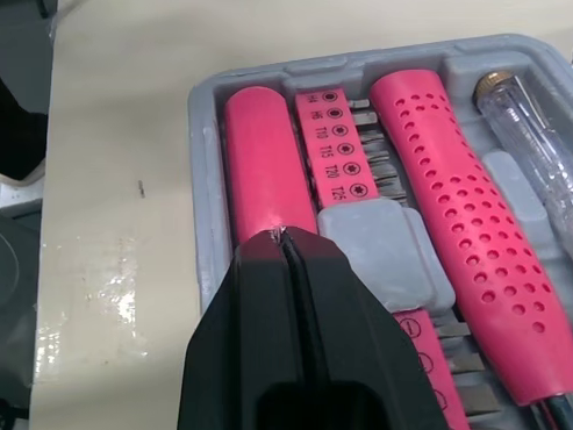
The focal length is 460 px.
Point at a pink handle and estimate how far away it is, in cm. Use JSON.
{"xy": [509, 305], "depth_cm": 10.4}
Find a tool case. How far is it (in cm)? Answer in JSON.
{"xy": [570, 90], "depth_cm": 14.0}
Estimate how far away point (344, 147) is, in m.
0.140
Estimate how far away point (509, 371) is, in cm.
10.1
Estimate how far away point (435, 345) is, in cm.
10.4
